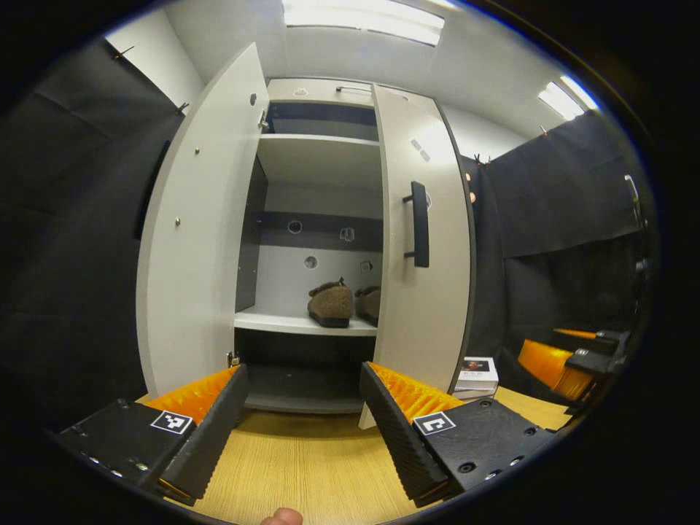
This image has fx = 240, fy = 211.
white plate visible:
Nope
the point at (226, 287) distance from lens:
35 cm
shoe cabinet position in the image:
(315, 153)
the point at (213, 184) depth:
26 cm
